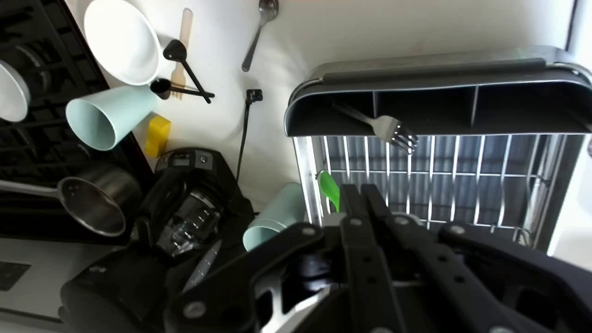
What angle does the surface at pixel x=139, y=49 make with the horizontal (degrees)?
5

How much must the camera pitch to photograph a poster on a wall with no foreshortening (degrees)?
52

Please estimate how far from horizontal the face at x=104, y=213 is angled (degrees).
44

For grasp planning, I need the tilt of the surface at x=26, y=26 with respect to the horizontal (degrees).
2

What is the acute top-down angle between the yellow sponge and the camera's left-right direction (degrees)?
66

